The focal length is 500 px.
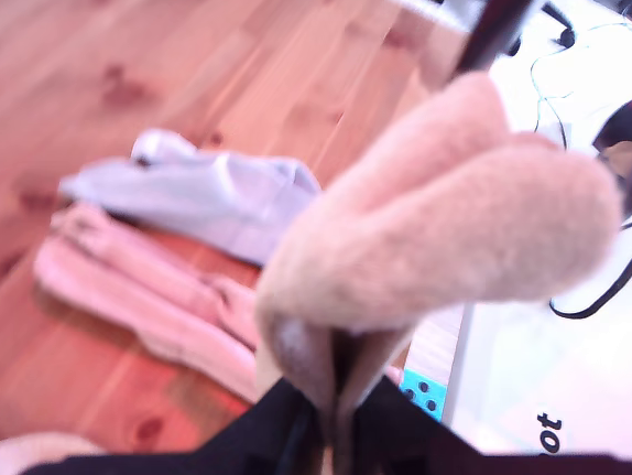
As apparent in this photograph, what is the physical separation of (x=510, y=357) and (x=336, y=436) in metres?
0.334

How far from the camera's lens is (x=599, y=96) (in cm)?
220.7

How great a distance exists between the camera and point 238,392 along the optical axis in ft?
1.038

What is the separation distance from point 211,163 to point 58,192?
116mm

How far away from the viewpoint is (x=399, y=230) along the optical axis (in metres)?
0.070

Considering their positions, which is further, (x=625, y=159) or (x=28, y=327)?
(x=625, y=159)

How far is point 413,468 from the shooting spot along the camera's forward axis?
0.064 metres

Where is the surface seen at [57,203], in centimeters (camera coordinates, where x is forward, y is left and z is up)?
(36.4, 18.7, 2.5)

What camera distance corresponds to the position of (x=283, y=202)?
1.239ft

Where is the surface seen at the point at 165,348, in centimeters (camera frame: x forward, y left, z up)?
(31.0, 9.4, -6.9)

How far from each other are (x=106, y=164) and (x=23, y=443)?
0.198 m

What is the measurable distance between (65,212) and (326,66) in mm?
305

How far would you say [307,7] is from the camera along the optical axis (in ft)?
1.912

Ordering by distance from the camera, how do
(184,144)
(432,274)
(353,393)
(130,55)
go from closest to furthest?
(432,274)
(353,393)
(184,144)
(130,55)

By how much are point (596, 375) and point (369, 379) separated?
39.3 centimetres

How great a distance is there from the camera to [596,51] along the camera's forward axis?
242.4cm

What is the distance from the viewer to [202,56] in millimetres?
490

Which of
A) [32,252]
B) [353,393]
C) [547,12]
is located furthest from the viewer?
[547,12]

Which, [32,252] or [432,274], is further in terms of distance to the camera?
[32,252]

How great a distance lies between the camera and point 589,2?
2.673 meters

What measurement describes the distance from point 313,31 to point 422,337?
36.2cm

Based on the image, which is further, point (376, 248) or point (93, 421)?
point (93, 421)

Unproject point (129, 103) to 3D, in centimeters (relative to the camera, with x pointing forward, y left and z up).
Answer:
(43.3, 16.0, 11.5)
